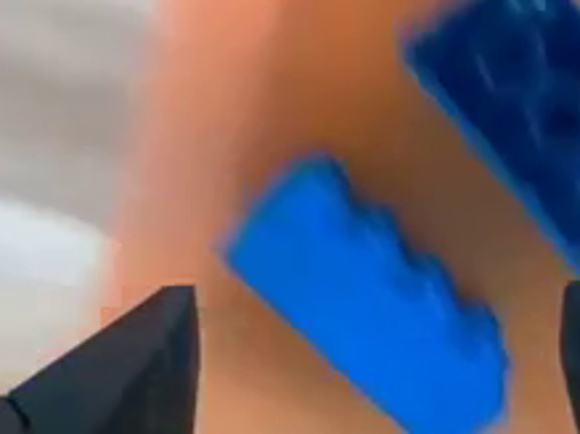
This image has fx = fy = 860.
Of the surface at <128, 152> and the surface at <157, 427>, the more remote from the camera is the surface at <128, 152>.
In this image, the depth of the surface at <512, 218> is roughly 19.9 cm.
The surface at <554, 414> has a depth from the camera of 21.4 cm.
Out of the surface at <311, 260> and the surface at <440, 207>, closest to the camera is the surface at <311, 260>.
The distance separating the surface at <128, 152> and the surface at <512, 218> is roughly 9.2 cm.
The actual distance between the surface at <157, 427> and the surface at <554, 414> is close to 15.2 cm.
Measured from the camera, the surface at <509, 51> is 16.0 cm away.
